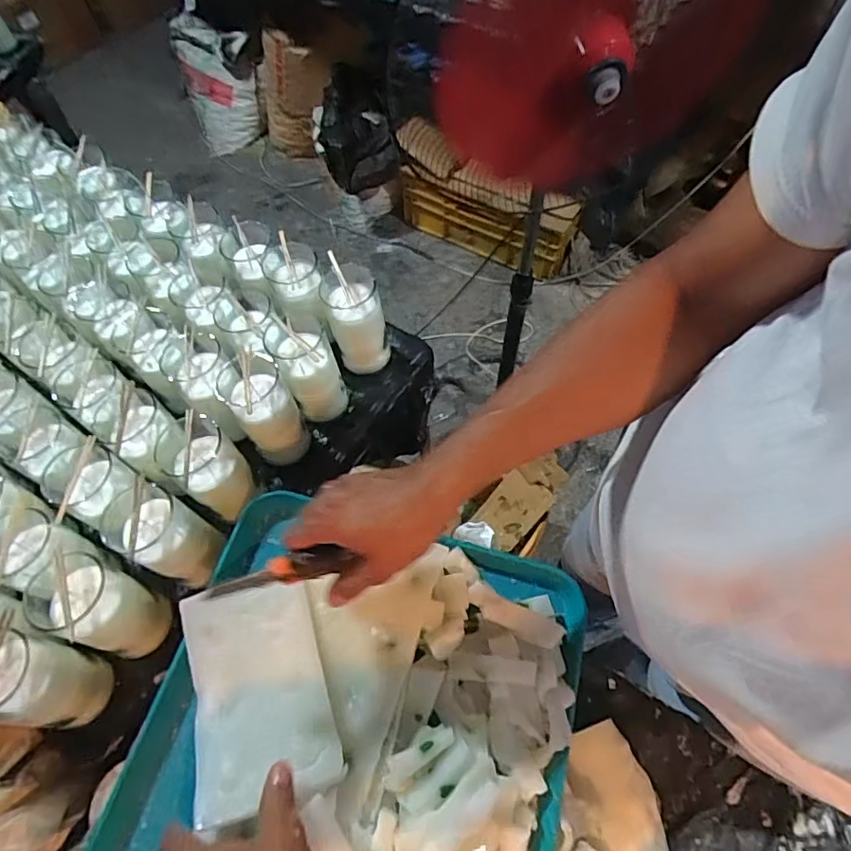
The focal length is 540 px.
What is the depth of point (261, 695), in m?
0.45
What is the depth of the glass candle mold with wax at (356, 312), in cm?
69.1
